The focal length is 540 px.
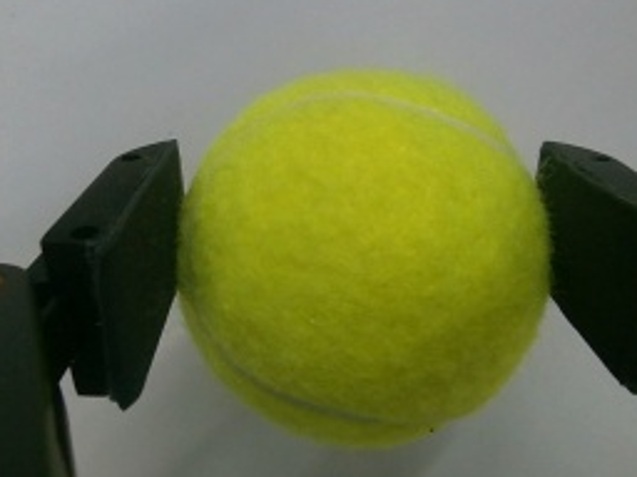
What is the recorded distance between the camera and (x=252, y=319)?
0.300ft

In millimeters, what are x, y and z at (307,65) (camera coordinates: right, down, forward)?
(-4, -57, 177)

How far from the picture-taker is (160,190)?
97 millimetres

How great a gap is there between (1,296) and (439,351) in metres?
0.065

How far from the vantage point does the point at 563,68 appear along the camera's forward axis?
181mm

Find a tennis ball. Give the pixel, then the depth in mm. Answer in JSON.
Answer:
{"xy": [364, 254], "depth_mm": 86}

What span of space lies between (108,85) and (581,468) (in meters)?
0.177

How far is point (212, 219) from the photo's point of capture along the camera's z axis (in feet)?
0.316

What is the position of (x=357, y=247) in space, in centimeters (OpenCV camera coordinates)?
(0.6, 0.1, 8.6)

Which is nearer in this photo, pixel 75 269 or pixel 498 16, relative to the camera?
pixel 75 269

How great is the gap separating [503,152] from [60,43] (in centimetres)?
15.1

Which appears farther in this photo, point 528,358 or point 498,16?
point 498,16

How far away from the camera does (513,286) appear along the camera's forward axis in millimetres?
92

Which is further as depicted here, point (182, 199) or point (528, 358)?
point (528, 358)

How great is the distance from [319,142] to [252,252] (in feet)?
0.071

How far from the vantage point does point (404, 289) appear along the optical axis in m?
0.086

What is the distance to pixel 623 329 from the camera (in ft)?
0.279

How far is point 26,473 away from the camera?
0.162ft
